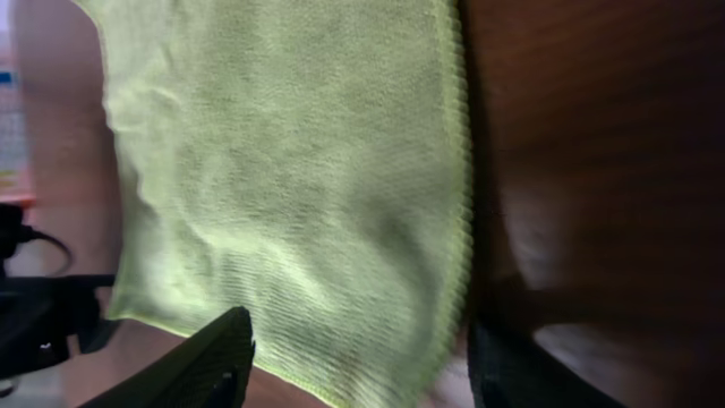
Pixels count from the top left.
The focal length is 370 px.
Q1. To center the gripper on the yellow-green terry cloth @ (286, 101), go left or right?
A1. From what I can see, left.

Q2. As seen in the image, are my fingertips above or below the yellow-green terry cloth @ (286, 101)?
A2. The fingertips appear below the yellow-green terry cloth @ (286, 101) in the image.

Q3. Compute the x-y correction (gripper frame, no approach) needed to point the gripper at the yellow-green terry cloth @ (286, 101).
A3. You'd move 27 mm to the left and 49 mm up.

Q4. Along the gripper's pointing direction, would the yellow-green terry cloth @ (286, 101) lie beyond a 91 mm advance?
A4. No.

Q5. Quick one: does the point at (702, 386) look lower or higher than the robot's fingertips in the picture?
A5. In the picture, the point at (702, 386) appears lower than the robot's fingertips.

